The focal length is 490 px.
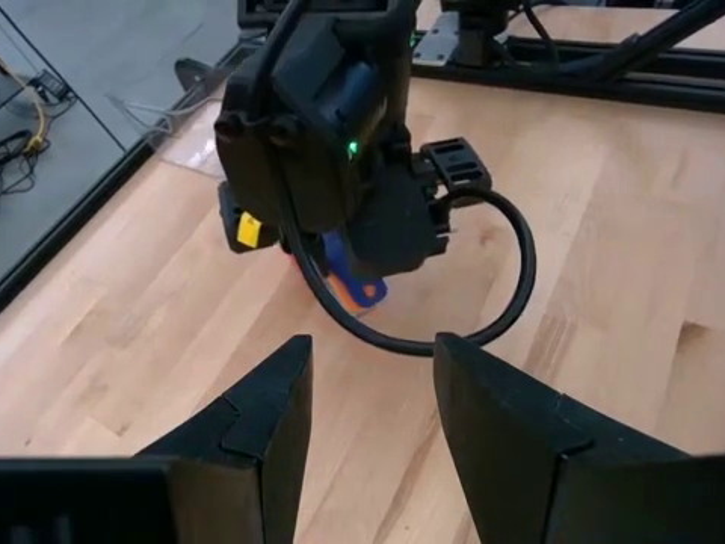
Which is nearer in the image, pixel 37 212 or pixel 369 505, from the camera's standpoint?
pixel 369 505

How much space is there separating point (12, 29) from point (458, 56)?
12.488 feet

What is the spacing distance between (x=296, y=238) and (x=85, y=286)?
415 mm

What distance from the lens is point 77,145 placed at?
7.492 ft

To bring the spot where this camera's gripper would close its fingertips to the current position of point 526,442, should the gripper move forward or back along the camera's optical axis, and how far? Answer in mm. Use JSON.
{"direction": "back", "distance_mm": 42}

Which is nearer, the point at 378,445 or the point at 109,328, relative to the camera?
the point at 378,445

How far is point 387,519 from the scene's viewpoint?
0.339 metres

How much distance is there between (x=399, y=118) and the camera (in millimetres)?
265

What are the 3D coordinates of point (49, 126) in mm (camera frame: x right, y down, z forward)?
(-1644, -765, 2452)

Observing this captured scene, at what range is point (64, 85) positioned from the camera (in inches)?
104.00

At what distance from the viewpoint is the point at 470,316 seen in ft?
1.382

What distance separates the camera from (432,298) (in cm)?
43.8

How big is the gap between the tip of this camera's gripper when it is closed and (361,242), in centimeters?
16.3

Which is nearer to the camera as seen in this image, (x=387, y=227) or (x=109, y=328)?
(x=387, y=227)

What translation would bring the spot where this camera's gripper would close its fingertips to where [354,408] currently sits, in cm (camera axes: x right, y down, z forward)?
(-1.0, 8.9, 28.0)

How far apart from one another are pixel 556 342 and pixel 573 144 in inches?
9.12

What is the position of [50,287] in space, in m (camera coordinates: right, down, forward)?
(-0.361, 0.018, 0.541)

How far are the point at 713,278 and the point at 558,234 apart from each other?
12.0cm

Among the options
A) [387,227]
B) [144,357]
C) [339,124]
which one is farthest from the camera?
[144,357]

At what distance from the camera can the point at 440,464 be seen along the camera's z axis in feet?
1.161

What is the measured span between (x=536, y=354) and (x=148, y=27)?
10.821 feet

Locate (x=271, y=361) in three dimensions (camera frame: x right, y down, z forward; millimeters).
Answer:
(-17, 16, 89)

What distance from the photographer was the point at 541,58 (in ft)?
1.960

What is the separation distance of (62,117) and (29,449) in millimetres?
2617

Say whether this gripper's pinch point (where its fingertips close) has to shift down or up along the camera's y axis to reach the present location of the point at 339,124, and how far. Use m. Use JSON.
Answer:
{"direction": "up", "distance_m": 0.080}

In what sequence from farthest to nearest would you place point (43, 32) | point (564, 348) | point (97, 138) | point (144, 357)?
point (43, 32)
point (97, 138)
point (144, 357)
point (564, 348)

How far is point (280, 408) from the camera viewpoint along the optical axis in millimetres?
70
